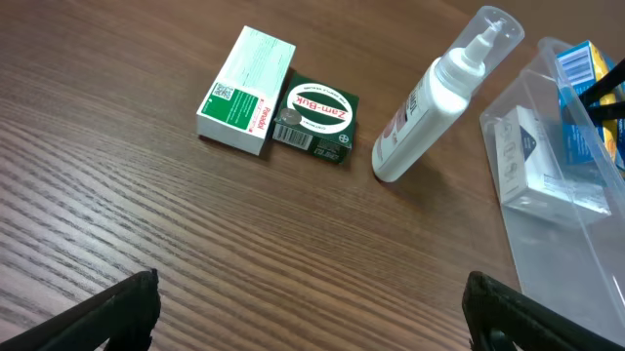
For someone looking through this camera's viewfinder, is the container at pixel 567,240 on their left or right? right
For someone facing the lens head-on, which arm, right or left, could reach the white spray bottle at pixel 435,106 without crossing their body? left
